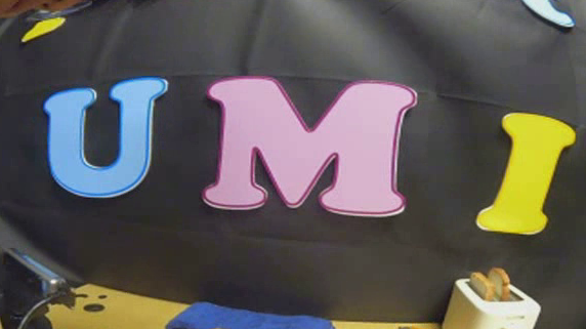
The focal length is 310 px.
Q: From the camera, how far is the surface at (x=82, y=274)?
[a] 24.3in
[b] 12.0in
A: [a] 24.3in
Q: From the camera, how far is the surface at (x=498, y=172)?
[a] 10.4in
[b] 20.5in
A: [b] 20.5in
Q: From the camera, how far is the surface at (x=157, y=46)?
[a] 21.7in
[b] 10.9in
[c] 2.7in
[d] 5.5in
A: [a] 21.7in
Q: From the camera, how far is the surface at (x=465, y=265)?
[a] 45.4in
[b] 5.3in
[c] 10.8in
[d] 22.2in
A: [d] 22.2in
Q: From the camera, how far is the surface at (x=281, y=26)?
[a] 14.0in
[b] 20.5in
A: [b] 20.5in
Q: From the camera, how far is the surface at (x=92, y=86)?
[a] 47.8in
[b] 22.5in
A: [b] 22.5in
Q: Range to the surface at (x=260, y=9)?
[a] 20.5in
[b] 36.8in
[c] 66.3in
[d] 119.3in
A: [a] 20.5in
